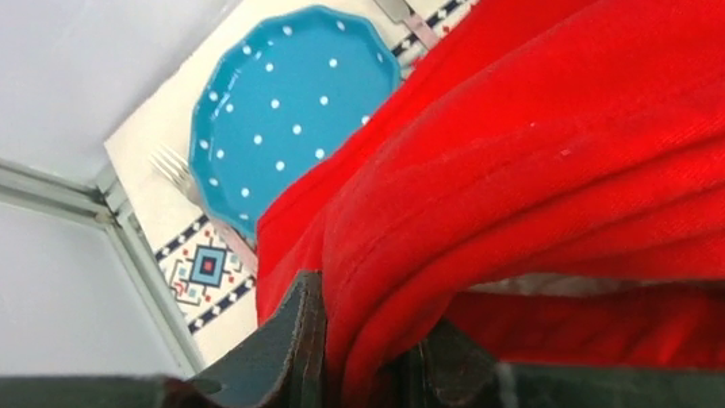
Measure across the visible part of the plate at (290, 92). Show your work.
Physical span ≈ 19.4 cm
Edges: (199, 186), (362, 19)
Apparent span = √((362 − 199)² + (186 − 19)²) = 233 px
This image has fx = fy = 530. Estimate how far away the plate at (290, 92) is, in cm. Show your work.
Depth = focal length × physical span / apparent span = 530 × 19.4 / 233 = 44.1 cm
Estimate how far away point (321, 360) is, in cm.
9.5
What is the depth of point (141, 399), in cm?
3.6
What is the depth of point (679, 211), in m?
0.086
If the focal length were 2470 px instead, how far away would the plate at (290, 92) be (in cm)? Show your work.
Depth = focal length × physical span / apparent span = 2470 × 19.4 / 233 = 205.7 cm
